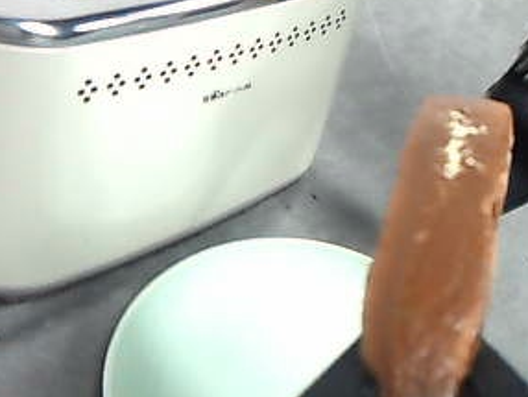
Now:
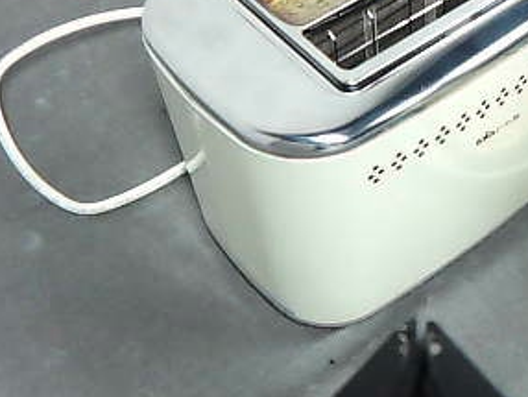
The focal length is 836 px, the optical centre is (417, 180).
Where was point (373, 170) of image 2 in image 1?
[85, 85]
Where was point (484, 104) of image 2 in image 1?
[217, 54]
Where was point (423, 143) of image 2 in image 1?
[146, 73]
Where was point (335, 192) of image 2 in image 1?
[36, 98]
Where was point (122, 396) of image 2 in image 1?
out of view
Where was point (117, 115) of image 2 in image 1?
out of view
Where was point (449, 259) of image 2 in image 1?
[155, 242]
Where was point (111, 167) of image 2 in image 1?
out of view
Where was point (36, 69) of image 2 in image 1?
out of view
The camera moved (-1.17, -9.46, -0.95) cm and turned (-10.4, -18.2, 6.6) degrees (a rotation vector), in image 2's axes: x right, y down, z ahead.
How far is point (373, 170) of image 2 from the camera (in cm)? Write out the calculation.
Same point in image 1: (85, 85)
Lens distortion: small
Corrected for the turn = (85, 85) rotated by (10.4, 18.2, -6.6) degrees = (344, -39)
Parallax in y = -39 − 170 = -209 px
Pixels from centre = -39 − 180 = -219 px
Depth = (focal length × move down − pixels from centre × move ahead) / parallax = (836 × (-9.46) − (-219) × (-0.95)) / (-209) = (-7908.56 − 208.05) / (-209) = -8116.61 / (-209) = 38.8 cm
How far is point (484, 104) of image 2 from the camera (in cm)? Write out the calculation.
Same point in image 1: (217, 54)
Lens distortion: small
Corrected for the turn = (217, 54) rotated by (10.4, 18.2, -6.6) degrees = (462, -93)
Parallax in y = -93 − 104 = -197 px
Pixels from centre = -93 − 180 = -273 px
Depth = (focal length × move down − pixels from centre × move ahead) / parallax = (836 × (-9.46) − (-273) × (-0.95)) / (-197) = (-7908.56 − 259.35) / (-197) = -8167.91 / (-197) = 41.5 cm
